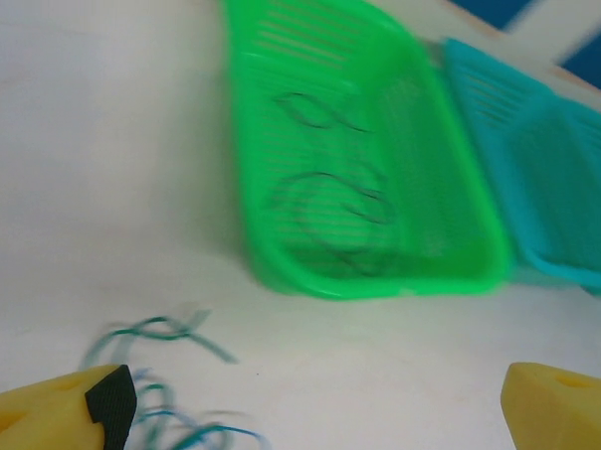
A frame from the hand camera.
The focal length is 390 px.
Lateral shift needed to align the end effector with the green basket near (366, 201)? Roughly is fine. Laterally, the green basket near (366, 201) lies away from the gripper tips by 2 inches right.
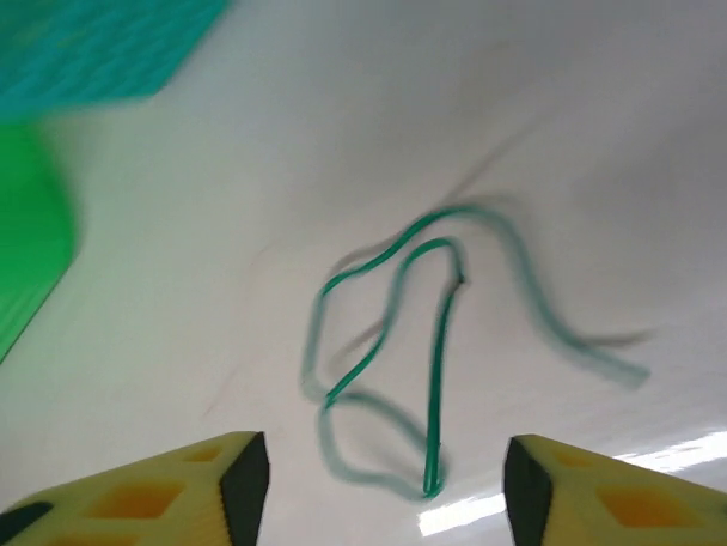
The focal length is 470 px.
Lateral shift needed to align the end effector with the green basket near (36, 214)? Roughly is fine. Laterally, the green basket near (36, 214) lies away from the gripper tips by 7 inches left.
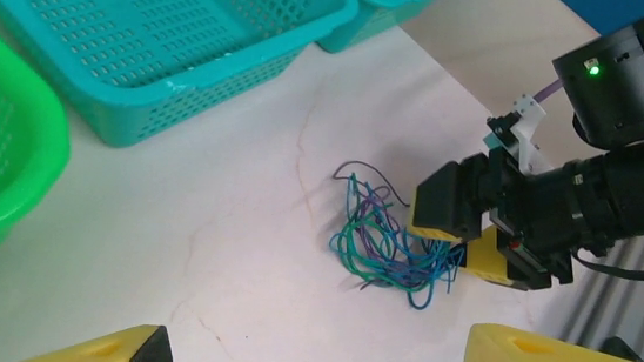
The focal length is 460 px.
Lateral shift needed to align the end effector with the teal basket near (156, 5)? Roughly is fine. Laterally, the teal basket near (156, 5) lies away from the gripper tips by 6 inches left.
